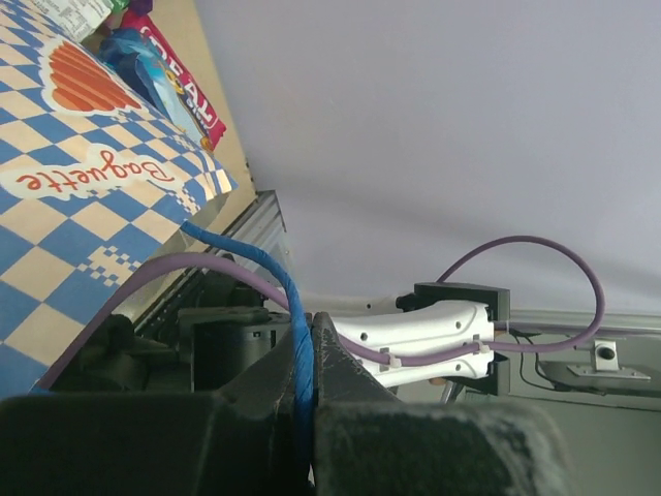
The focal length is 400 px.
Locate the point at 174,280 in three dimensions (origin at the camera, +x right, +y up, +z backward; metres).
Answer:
(-0.235, -0.042, -0.582)

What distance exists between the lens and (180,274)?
594 millimetres

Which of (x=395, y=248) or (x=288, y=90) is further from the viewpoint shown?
(x=395, y=248)

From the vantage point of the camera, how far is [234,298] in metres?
0.58

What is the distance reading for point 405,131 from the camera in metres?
0.68

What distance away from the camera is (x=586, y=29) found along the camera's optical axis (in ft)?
1.73

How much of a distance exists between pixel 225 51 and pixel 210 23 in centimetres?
4.7

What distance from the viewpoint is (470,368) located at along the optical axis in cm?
33.0

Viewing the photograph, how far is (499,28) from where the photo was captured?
55.5cm

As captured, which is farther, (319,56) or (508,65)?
(319,56)

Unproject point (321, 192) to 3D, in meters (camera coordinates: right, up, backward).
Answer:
(-0.028, 0.117, -0.797)

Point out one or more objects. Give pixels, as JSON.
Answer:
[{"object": "bag", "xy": [93, 222]}]

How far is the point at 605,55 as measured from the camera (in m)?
0.54

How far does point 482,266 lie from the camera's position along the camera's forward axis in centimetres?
78.3

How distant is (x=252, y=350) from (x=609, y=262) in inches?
28.24

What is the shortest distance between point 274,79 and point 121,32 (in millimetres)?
305

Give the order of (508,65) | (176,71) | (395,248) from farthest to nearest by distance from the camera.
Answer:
(395,248)
(508,65)
(176,71)

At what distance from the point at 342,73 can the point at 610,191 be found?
0.47 meters
